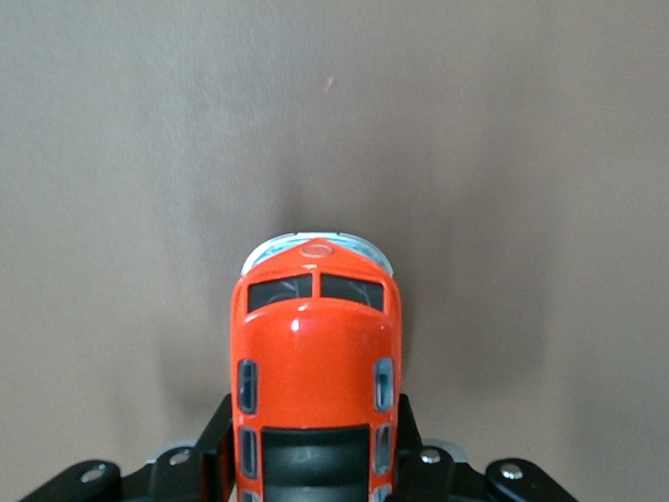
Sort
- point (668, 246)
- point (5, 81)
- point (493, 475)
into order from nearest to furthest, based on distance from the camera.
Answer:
point (493, 475) → point (5, 81) → point (668, 246)

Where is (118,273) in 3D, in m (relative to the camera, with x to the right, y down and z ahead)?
(-0.076, 0.008, 0.156)

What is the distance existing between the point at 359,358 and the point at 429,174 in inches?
2.95

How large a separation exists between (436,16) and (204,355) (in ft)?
0.47

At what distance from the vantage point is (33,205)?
0.492 feet

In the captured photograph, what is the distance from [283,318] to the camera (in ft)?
0.36

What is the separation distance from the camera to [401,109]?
15.2cm

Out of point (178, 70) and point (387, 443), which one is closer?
point (387, 443)

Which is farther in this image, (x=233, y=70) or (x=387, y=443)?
(x=233, y=70)

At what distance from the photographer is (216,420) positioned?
0.14 meters

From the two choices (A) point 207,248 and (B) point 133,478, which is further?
(A) point 207,248

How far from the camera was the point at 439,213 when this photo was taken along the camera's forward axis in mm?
158

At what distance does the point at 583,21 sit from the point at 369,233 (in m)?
0.10

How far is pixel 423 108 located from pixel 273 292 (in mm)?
84

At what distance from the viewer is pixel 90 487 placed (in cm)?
10.3

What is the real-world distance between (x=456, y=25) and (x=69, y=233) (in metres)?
0.15

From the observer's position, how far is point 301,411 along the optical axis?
110 mm

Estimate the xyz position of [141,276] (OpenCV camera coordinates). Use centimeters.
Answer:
(-6.8, 0.9, 15.6)

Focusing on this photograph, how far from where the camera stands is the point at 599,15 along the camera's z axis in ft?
0.49

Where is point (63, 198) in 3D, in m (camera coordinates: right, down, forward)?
(-0.091, -0.018, 0.150)

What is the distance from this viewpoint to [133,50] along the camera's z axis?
14.4 cm

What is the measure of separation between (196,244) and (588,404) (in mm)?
162

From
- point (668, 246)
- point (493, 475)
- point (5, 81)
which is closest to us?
point (493, 475)
